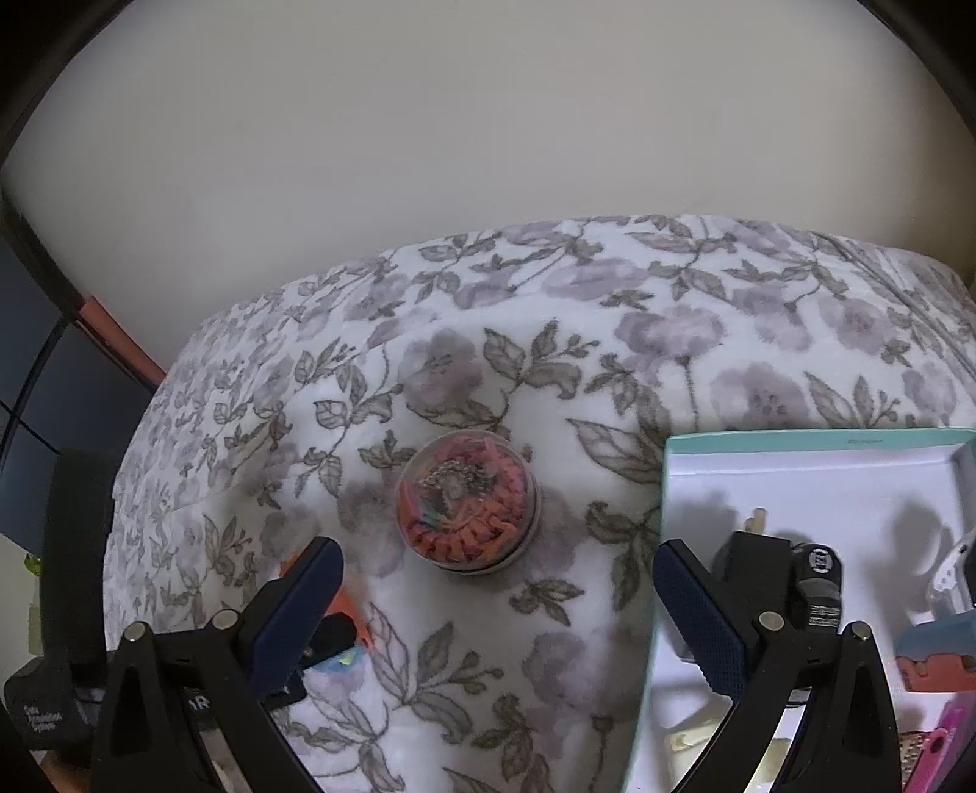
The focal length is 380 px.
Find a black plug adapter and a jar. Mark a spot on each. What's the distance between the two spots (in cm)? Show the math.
Black plug adapter: at (760, 567), depth ≈ 10.3 cm
Jar: at (467, 507), depth ≈ 17.4 cm
Difference in the image plane ≈ 10.8 cm
Depth difference = 17.4 − 10.3 = 7.1 cm
Distance = √(difference in the image plane² + depth difference²) = √(10.8² + 7.1²) = 12.9 cm
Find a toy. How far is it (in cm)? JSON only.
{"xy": [349, 604], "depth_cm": 18.9}
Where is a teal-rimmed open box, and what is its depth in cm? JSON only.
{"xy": [818, 441], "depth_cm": 12.8}
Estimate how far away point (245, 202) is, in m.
0.379
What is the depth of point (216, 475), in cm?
30.1
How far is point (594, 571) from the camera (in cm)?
16.2
